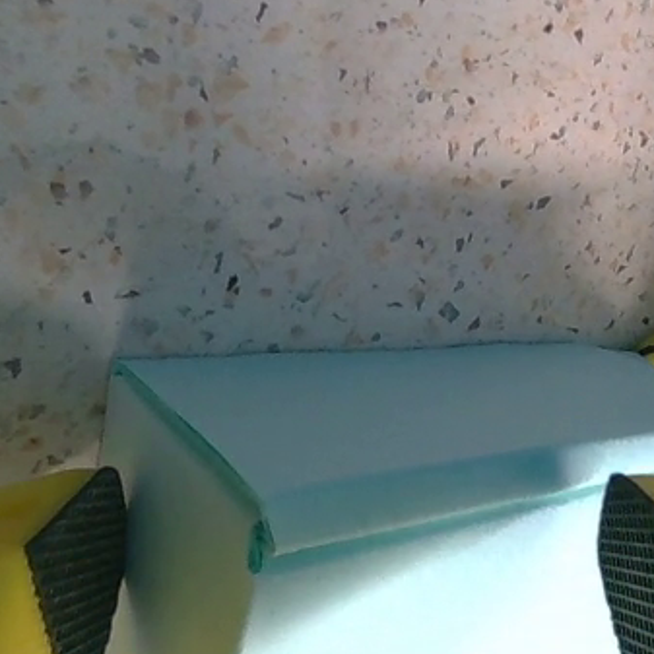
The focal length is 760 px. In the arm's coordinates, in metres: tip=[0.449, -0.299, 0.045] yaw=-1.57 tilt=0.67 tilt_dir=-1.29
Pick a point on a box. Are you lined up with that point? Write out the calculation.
Box: at (451, 418)
Spot straight below the gripper: (363, 509)
Offset right in the image: about 0.016 m
Offset up in the image: about 0.006 m
Image right, in the arm's axes = (cos(yaw), sin(yaw)) = (cos(-1.57), sin(-1.57)) = (0.001, -1.000)
Image up, in the arm's axes = (-sin(yaw), cos(yaw)) = (1.000, 0.001)
Move = offset right * image right + offset up * image up = 0.016 * (0.001, -1.000) + 0.006 * (1.000, 0.001) = (0.006, -0.016) m
Target = tip + move = (0.449, -0.299) + (0.006, -0.016) = (0.455, -0.315) m
Distance to move = sqrt(0.006^2 + (-0.016)^2) = 0.017 m
Lined up (within 0.02 m)? 0.017 < 0.02, so yes
